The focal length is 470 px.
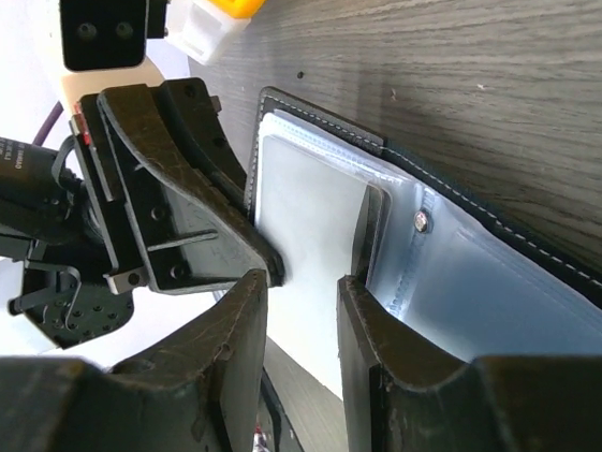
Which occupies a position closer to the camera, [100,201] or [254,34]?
[100,201]

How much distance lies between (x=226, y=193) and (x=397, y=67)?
0.089 m

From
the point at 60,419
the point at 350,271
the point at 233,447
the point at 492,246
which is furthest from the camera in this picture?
the point at 350,271

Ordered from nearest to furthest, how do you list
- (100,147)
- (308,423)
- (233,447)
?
(233,447) → (100,147) → (308,423)

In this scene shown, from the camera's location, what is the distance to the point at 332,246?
14.4 cm

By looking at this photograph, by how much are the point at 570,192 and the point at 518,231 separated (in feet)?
0.046

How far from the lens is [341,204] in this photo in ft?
0.436

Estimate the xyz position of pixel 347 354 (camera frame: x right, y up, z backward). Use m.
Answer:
(0.011, -0.029, -0.105)

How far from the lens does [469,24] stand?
0.123 metres

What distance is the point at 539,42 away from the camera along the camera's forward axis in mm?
103

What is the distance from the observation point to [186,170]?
8.05 inches

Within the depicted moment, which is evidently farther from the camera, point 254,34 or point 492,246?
point 254,34

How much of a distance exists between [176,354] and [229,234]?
0.361 feet

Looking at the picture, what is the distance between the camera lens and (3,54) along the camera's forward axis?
0.594 metres

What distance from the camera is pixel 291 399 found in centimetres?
39.5

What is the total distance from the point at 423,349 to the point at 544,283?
0.123 feet

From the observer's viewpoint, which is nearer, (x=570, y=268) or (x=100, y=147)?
(x=570, y=268)

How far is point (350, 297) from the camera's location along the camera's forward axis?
0.372ft

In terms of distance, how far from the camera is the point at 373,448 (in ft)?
0.221

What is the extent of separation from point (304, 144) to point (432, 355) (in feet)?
0.260

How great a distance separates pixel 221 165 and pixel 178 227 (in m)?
0.035

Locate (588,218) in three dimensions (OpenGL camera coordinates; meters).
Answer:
(0.063, 0.002, -0.099)

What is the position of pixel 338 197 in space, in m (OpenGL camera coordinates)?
(0.011, 0.008, -0.133)
